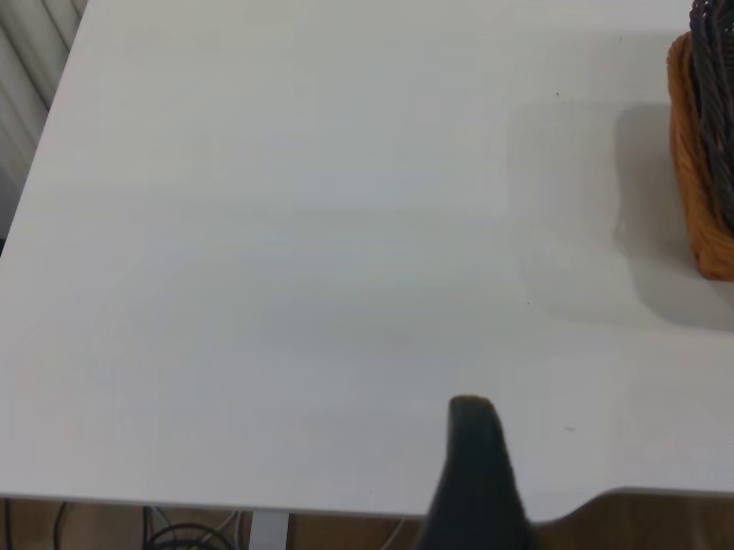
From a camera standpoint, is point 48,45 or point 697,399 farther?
point 48,45

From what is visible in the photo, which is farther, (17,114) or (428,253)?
(17,114)

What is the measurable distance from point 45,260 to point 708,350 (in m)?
0.490

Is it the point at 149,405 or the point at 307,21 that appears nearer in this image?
the point at 149,405

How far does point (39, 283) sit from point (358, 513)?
28.9cm

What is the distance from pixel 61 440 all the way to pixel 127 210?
0.182 meters

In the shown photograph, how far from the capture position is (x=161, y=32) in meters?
0.638

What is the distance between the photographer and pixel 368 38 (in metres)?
0.637

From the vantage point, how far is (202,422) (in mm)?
480

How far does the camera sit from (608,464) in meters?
0.468

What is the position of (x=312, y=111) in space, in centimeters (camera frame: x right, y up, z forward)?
(-5.3, 14.7, 60.0)

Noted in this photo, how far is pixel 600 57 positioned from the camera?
2.063 feet

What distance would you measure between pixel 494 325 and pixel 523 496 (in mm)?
121

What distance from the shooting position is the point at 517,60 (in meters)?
0.627

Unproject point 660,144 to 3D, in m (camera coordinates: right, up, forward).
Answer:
(0.236, 0.115, 0.587)

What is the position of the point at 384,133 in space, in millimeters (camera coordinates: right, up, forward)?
(8, 126, 590)

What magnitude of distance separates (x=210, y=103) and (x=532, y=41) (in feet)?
0.956

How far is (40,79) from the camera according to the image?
2.432ft

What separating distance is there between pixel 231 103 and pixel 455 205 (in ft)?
0.698

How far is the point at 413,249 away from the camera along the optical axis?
54.1cm

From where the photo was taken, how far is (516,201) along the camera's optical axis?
1.842ft
